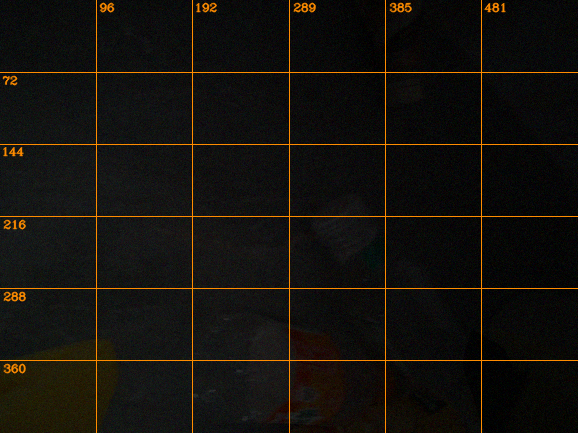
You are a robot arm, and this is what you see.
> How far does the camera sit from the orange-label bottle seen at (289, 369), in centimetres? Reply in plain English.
Along the camera's viewing axis, the orange-label bottle seen at (289, 369) is 20.0 centimeters out.
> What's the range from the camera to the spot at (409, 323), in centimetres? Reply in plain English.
The camera depth at the spot at (409, 323) is 25.4 centimeters.
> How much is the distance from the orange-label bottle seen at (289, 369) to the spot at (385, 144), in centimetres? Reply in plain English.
The segment joining the orange-label bottle seen at (289, 369) and the spot at (385, 144) has a length of 21.1 centimeters.
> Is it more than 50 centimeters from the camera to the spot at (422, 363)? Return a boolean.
False
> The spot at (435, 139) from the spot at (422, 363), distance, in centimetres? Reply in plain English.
Straight-line distance, the spot at (435, 139) to the spot at (422, 363): 21.1 centimeters.
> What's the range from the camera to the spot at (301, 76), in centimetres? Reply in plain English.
In this image, the depth of the spot at (301, 76) is roughly 27.8 centimeters.
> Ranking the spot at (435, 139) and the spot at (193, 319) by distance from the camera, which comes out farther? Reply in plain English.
For the spot at (435, 139) versus the spot at (193, 319), the deeper object is the spot at (435, 139).
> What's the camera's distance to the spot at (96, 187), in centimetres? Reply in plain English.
The picture puts the spot at (96, 187) at a depth of 20.8 centimeters.
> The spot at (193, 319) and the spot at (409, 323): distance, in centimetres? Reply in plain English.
The 3D distance between the spot at (193, 319) and the spot at (409, 323) comes to 15.1 centimeters.
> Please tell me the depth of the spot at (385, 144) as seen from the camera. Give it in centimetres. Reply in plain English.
The distance between the lens and the spot at (385, 144) is 31.7 centimeters.
